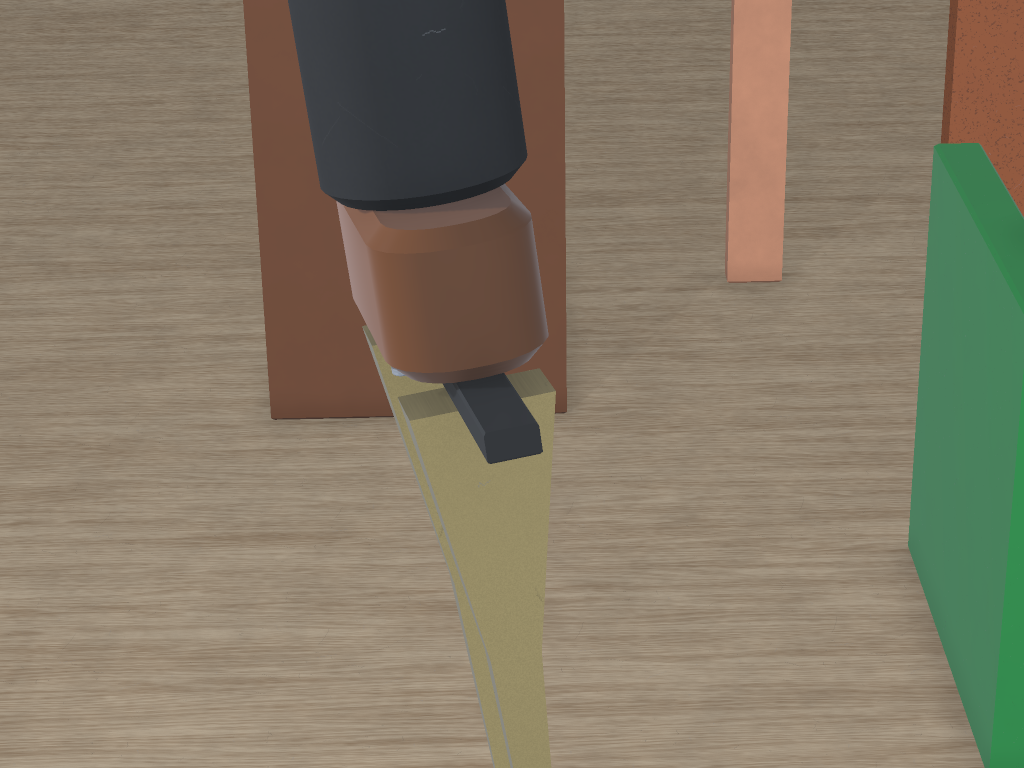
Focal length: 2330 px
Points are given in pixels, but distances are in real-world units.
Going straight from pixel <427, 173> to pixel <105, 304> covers three hundred six centimetres.
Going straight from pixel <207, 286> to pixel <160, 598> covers ninety-two centimetres.
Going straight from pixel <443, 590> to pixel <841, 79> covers one hundred ninety-eight centimetres.
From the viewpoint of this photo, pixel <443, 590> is two hundred sixty-seven centimetres away.
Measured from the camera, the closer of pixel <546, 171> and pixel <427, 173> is pixel <427, 173>.
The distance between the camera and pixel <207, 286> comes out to three hundred fifty centimetres.
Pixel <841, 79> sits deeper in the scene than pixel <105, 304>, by ninety centimetres.
